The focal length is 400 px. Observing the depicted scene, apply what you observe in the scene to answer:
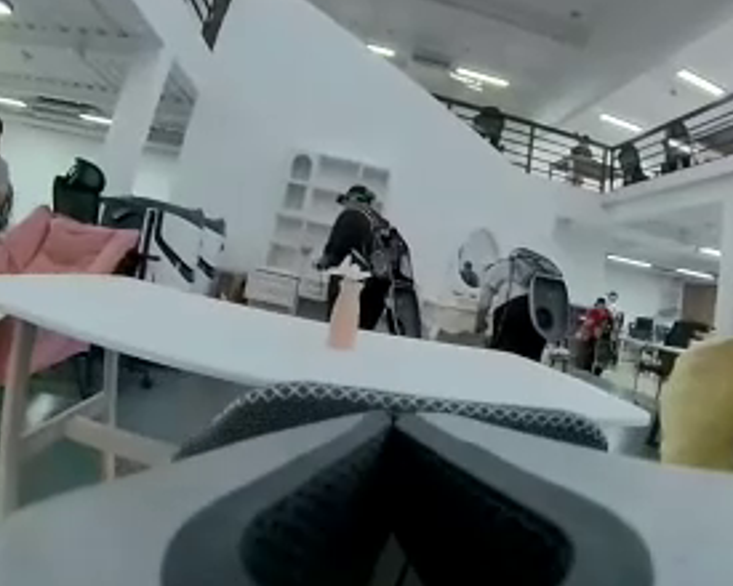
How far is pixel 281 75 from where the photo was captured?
3.59 meters

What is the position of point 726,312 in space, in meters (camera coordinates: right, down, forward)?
(3.598, 0.337, 3.243)

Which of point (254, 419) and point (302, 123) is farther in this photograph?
point (302, 123)

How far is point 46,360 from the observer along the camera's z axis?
4.867 feet

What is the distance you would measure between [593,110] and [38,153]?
1069.4 centimetres

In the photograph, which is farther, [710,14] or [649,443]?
[710,14]

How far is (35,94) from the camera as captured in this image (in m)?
4.54

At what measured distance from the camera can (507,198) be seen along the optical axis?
3.97 metres

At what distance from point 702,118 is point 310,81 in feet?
26.00

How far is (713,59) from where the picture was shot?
15.012 feet

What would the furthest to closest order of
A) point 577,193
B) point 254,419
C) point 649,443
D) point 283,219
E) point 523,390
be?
point 577,193 > point 283,219 > point 649,443 > point 523,390 > point 254,419

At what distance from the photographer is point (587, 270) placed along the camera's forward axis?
688.5cm

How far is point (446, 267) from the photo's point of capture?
380.6 centimetres

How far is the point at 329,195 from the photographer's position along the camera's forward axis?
3552mm

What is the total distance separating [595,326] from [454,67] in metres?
6.03

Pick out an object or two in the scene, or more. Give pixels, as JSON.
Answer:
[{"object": "chair", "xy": [366, 406]}, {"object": "worktop", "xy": [153, 326]}]

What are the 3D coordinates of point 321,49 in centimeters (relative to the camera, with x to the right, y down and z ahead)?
(-49.2, -245.5, 360.8)

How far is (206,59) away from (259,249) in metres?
1.99
